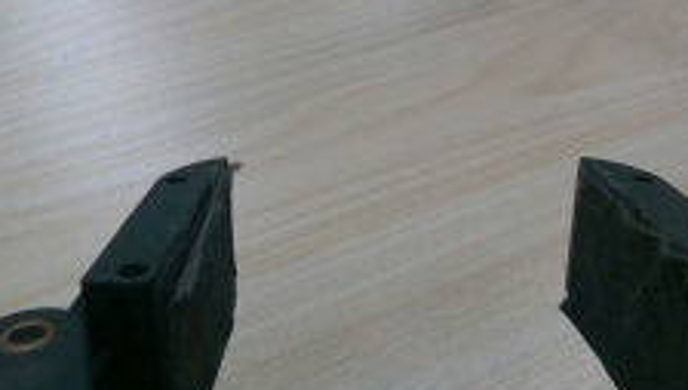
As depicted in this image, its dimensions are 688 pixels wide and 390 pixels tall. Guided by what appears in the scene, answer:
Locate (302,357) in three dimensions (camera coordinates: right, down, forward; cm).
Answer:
(-0.9, 3.4, 14.4)

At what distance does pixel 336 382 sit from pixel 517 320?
44mm

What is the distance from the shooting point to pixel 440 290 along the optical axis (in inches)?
6.23

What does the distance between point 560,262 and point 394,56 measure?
0.100 meters

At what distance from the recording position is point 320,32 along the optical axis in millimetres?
242

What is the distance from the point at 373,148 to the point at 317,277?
0.165ft

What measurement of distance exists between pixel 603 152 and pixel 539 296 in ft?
0.203

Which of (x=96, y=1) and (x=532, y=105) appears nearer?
(x=532, y=105)

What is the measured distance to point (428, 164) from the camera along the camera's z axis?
7.51 inches

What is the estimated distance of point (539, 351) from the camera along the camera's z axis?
14.6 cm

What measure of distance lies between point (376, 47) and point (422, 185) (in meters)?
0.073

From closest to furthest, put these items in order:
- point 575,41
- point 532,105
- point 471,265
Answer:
point 471,265, point 532,105, point 575,41

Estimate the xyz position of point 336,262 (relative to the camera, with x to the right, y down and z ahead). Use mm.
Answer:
(-2, 16, 163)

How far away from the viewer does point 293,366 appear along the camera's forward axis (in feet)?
0.467

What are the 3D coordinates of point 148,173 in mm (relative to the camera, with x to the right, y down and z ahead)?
(-54, -6, 185)

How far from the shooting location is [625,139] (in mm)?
201

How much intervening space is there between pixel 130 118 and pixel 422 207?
93 mm

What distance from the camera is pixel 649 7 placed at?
0.261 meters

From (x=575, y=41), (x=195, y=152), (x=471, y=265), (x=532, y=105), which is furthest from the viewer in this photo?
(x=575, y=41)

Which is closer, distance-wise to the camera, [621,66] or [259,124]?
[259,124]

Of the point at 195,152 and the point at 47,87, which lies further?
the point at 47,87

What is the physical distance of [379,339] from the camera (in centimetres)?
14.8

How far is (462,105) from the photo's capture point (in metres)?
0.211
